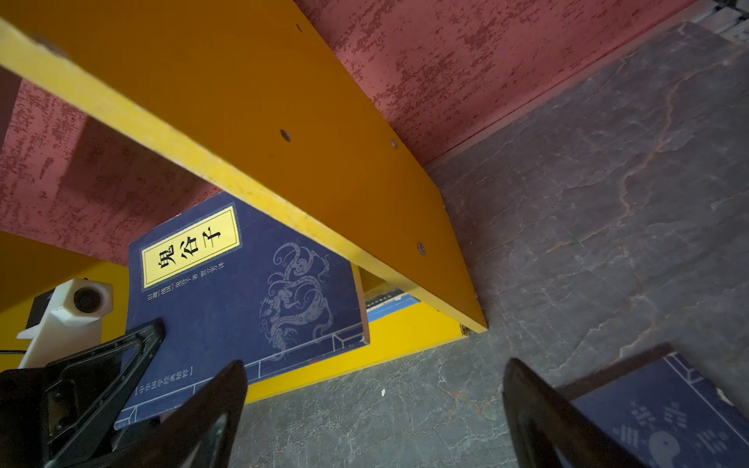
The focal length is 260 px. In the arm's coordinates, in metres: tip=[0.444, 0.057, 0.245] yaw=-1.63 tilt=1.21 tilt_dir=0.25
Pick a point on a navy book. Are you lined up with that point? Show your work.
Navy book: pixel (253, 296)
Spot straight below the gripper: (522, 408)
Offset right in the picture ~ -0.096 m
Offset up in the picture ~ 0.054 m
Picture right, in the arm's axes = (cos(yaw), sin(yaw)) = (cos(-1.63), sin(-1.63)) = (-0.059, -0.998)
Picture up, in the arm's axes = (-sin(yaw), cos(yaw)) = (0.998, -0.059)
Move = offset right * picture right + offset up * picture up = -0.096 * (-0.059, -0.998) + 0.054 * (0.998, -0.059) = (0.060, 0.093) m
New position = tip + move = (0.444, 0.057) + (0.060, 0.093) = (0.504, 0.150) m
Distance to move = sqrt(0.060**2 + 0.093**2) = 0.111 m
Lined up (within 0.02 m)? 0.111 >= 0.02, so no
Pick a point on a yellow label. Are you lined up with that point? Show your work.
Yellow label: pixel (209, 238)
Spot straight below the gripper: (522, 408)
Offset right in the picture ~ -0.137 m
Offset up in the picture ~ 0.102 m
Picture right, in the arm's axes = (cos(yaw), sin(yaw)) = (cos(-1.63), sin(-1.63)) = (-0.059, -0.998)
Picture up, in the arm's axes = (-sin(yaw), cos(yaw)) = (0.998, -0.059)
Move = offset right * picture right + offset up * picture up = -0.137 * (-0.059, -0.998) + 0.102 * (0.998, -0.059) = (0.110, 0.131) m
New position = tip + move = (0.444, 0.057) + (0.110, 0.131) = (0.554, 0.188) m
Distance to move = sqrt(0.110**2 + 0.131**2) = 0.171 m
Lined up (within 0.02 m)? 0.171 >= 0.02, so no
